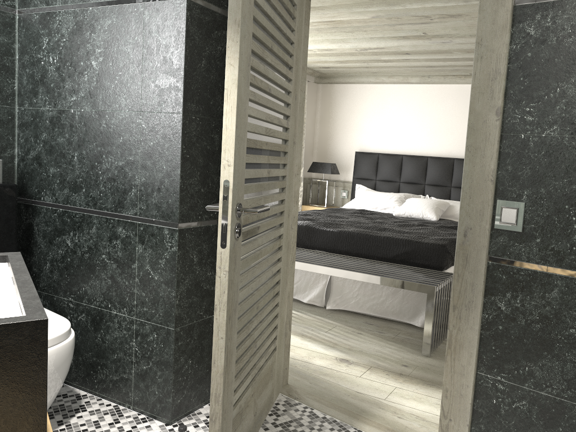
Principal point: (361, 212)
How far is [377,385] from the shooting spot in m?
3.25

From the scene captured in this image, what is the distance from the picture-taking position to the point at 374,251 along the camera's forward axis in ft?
15.3

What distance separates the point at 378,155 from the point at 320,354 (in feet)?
14.5

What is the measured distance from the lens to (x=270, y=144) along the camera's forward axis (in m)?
2.37

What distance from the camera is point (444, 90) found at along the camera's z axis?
722cm

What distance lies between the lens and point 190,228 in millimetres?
2561

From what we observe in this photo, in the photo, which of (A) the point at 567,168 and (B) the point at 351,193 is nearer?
(A) the point at 567,168

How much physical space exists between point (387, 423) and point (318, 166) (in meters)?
5.33

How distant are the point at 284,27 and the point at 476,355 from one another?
1831mm

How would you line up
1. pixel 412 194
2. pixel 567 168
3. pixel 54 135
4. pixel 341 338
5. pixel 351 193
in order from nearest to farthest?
pixel 567 168, pixel 54 135, pixel 341 338, pixel 412 194, pixel 351 193

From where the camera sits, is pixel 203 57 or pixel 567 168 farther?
pixel 203 57

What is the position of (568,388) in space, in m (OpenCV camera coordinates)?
(0.86, 0.74, 2.05)

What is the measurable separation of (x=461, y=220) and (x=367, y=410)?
1366mm

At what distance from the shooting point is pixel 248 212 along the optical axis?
77.6 inches

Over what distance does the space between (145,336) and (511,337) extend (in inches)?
73.9

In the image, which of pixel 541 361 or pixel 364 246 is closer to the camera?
pixel 541 361

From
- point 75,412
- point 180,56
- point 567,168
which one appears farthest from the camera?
point 75,412

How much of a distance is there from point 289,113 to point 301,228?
2.41m

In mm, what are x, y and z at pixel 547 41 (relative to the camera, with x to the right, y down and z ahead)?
(773, -713, 2049)

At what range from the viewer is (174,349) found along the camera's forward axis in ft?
8.36

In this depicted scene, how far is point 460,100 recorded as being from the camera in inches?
280

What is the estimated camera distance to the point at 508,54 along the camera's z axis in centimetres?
214

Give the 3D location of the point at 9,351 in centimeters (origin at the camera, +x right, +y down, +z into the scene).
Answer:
(-76, 30, 106)
